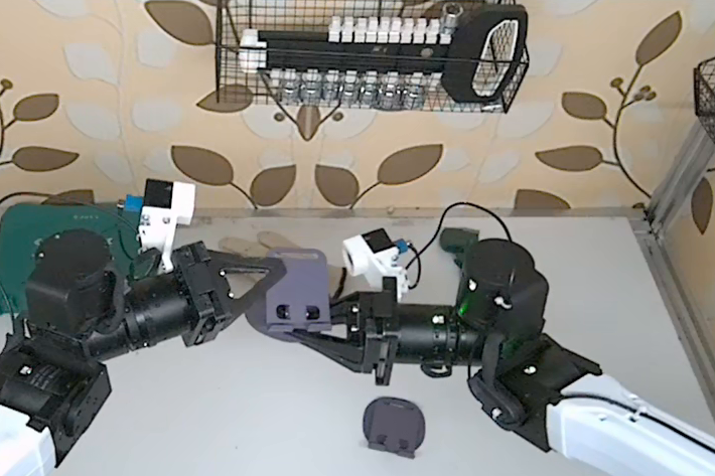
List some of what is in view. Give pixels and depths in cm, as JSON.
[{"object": "socket set in basket", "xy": [473, 52], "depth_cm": 84.0}]
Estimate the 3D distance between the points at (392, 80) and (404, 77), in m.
0.022
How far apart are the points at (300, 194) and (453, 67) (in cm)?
42.0
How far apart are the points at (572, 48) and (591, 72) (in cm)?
5.4
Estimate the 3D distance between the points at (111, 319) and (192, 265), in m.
0.081
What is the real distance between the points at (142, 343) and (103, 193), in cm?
66.4
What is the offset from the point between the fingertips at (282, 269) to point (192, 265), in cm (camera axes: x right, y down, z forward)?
-7.6, -0.2, -6.9
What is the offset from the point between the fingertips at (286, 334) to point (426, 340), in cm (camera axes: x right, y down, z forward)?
12.4, 0.3, -3.8
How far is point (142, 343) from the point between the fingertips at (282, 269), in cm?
14.7
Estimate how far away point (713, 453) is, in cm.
50.8
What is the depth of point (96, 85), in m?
1.075
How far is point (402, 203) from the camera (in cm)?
124.6
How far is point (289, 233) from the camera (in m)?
1.209
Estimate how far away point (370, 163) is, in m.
1.188
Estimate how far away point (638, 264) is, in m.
1.167
